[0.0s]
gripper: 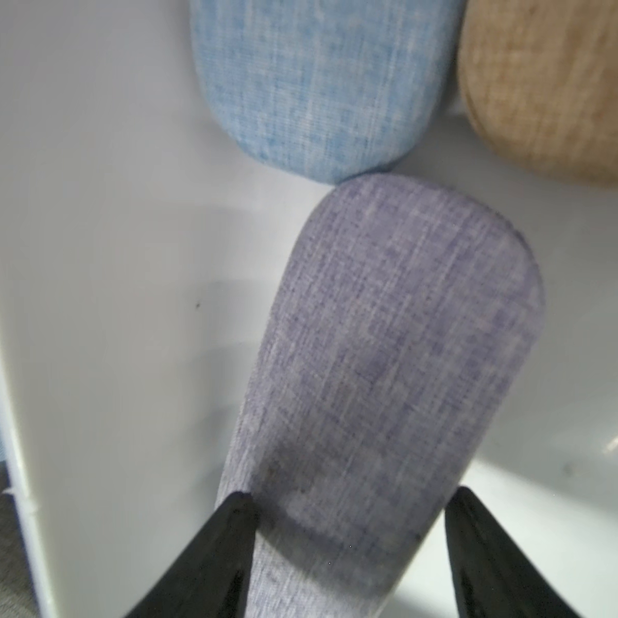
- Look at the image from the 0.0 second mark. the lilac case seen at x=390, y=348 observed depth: 7 centimeters
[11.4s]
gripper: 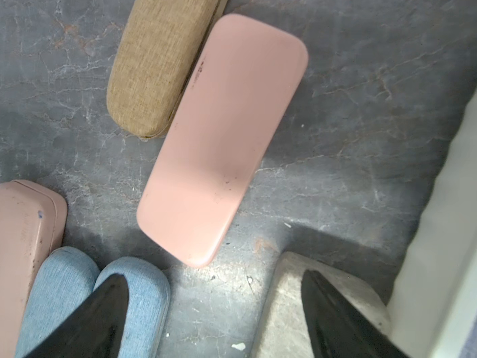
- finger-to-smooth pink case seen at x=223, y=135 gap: 9 centimeters
